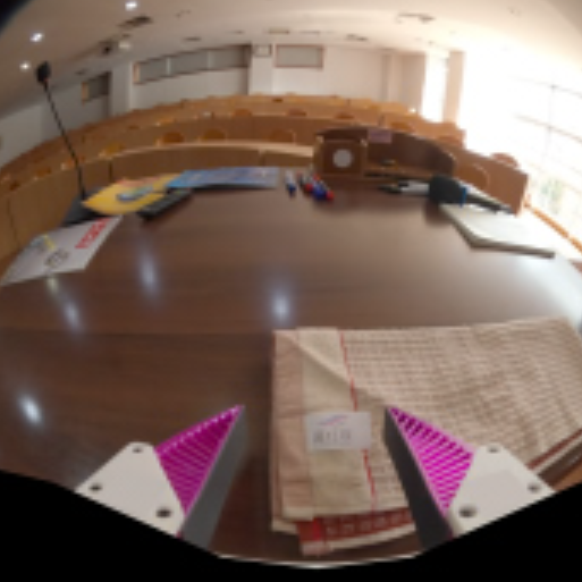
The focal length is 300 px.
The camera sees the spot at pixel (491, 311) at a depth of 12.5 in.
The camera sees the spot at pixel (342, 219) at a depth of 20.3 in.
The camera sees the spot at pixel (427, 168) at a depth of 31.6 in.
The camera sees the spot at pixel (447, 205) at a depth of 23.7 in.
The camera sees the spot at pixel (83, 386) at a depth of 8.9 in.
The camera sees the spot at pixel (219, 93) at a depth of 224.5 in.
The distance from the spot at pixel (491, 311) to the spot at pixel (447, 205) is 14.8 in.
